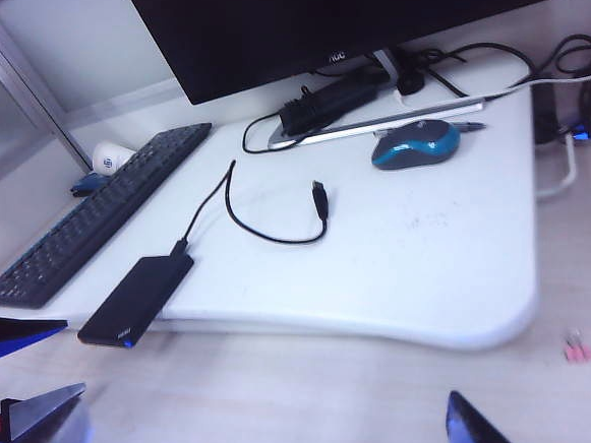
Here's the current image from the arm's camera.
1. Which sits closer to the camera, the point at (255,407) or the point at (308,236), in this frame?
point at (255,407)
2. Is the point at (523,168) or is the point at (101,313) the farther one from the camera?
point at (101,313)
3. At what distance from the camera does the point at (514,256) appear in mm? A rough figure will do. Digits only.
347
